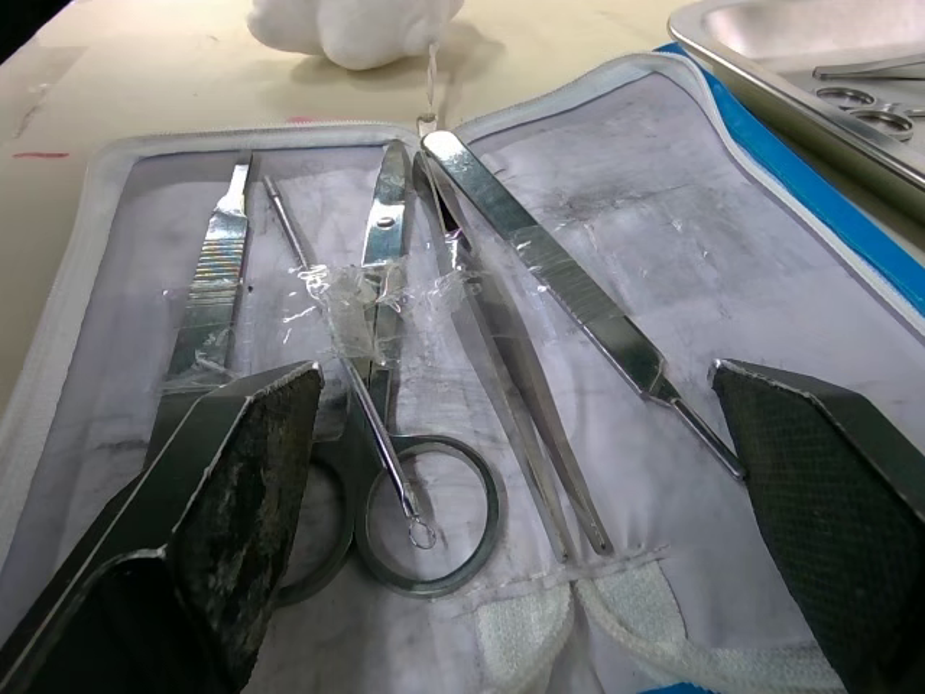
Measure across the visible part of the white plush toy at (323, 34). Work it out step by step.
Physical size ≈ 7.3 cm
Endpoints: (253, 34), (440, 34)
Size in the image = 440 - 253 = 187 px
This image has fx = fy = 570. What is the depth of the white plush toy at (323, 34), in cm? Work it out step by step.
Depth = focal length × physical size / size in the image = 570 × 7.3 / 187 = 22.3 cm
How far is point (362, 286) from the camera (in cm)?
12.2
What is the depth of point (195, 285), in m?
0.12
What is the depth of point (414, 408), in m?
0.10
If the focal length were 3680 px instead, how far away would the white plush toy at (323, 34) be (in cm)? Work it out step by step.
Depth = focal length × physical size / size in the image = 3680 × 7.3 / 187 = 143.7 cm
